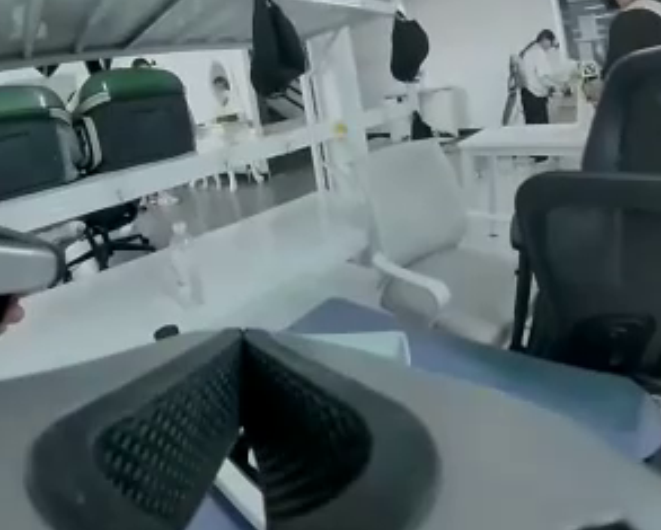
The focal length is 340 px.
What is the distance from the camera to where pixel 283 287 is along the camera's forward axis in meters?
0.960

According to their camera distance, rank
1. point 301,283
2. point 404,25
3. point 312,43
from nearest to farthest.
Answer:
point 301,283 → point 404,25 → point 312,43

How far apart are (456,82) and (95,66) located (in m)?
4.739

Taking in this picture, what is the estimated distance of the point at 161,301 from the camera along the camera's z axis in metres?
0.874

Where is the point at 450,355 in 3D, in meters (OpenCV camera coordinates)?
(0.205, 0.158, 0.608)

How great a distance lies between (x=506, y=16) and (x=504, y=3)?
0.176 m

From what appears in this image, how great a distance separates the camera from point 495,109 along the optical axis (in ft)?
13.846

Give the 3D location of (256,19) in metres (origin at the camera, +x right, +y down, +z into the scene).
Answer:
(-0.158, -0.580, 0.657)

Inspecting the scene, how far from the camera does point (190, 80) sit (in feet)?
10.869

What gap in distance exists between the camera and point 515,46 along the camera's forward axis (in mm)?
3646

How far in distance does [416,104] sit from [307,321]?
1070mm

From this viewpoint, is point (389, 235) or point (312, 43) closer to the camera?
point (389, 235)

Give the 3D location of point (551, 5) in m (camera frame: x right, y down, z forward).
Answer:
(2.888, -2.842, 3.144)

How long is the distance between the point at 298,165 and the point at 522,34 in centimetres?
335.3

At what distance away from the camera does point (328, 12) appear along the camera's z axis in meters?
0.981

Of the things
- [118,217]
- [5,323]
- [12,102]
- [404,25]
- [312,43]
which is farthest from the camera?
[118,217]

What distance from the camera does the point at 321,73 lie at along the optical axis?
1612 mm

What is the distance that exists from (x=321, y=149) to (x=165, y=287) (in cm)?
121.6

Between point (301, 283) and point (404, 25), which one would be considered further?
point (404, 25)

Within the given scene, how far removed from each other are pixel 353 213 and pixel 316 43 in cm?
92.0

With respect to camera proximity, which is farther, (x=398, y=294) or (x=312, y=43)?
(x=312, y=43)

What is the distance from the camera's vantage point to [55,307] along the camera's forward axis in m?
0.812

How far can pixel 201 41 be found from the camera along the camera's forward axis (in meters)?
1.090
